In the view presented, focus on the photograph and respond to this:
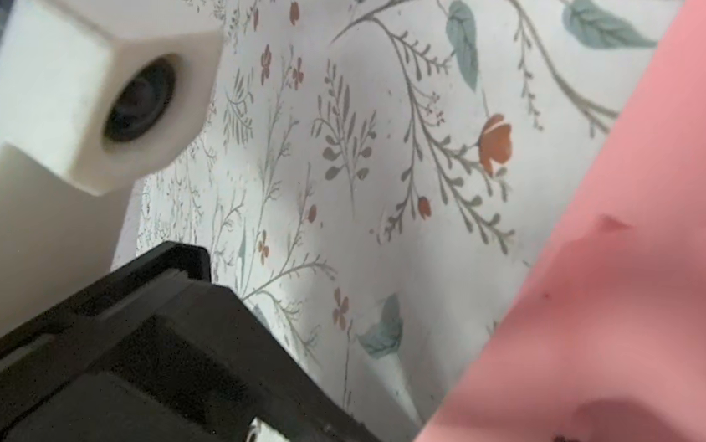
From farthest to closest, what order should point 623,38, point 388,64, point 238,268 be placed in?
point 238,268, point 388,64, point 623,38

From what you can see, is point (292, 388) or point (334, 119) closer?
point (292, 388)

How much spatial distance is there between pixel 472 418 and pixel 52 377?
0.276 feet

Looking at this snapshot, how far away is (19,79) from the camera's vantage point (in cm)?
9.8

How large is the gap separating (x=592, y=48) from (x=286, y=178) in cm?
16.0

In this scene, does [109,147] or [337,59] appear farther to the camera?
[337,59]

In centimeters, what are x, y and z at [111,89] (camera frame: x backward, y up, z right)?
(-9.8, 2.1, -3.9)

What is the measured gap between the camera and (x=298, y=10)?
228 millimetres

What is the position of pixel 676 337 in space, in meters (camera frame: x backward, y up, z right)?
(-0.076, -0.016, 0.046)

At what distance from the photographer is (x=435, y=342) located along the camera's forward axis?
0.14m

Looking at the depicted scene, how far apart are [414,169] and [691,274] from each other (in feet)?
0.27

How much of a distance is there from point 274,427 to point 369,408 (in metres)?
0.04

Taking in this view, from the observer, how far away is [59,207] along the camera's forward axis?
12.6 centimetres

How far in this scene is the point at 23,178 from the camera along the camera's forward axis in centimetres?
11.2

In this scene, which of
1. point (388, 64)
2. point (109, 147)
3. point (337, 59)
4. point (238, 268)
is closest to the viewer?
point (109, 147)

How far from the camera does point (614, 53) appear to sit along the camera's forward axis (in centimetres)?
8.8

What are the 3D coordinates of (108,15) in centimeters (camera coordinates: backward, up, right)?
(-9.8, 3.2, -4.0)

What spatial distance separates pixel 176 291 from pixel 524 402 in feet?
0.30

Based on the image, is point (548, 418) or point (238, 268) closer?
point (548, 418)

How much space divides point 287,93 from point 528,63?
0.15 m

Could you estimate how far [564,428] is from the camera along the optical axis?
97 millimetres

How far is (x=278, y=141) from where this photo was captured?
24.6cm

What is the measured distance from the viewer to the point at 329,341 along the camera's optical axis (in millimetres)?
194
